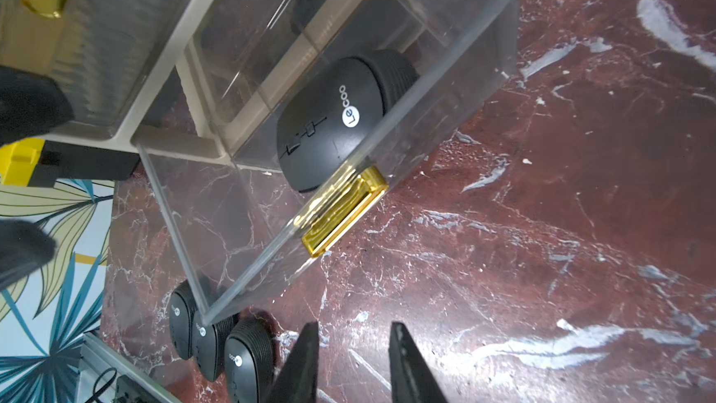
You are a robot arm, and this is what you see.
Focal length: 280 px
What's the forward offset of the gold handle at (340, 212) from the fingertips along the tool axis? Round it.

4 centimeters

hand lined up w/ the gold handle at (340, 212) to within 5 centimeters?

yes

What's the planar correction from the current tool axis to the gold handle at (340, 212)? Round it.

1 centimeter left and 2 centimeters up

